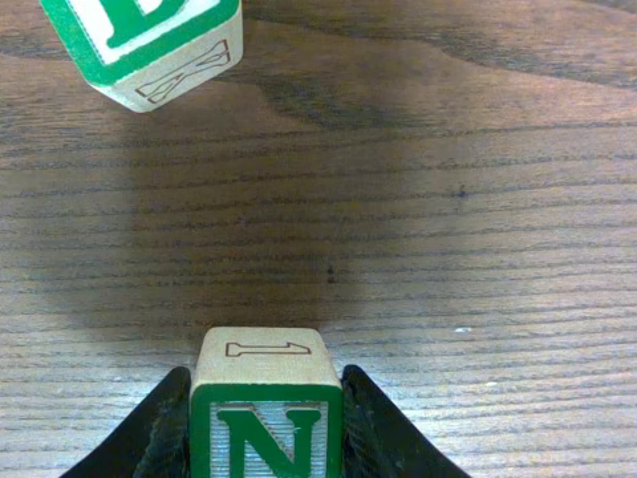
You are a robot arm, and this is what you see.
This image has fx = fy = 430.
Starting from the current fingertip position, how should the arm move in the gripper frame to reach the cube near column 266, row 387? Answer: 0.2 cm right, 1.6 cm up, 1.5 cm back.
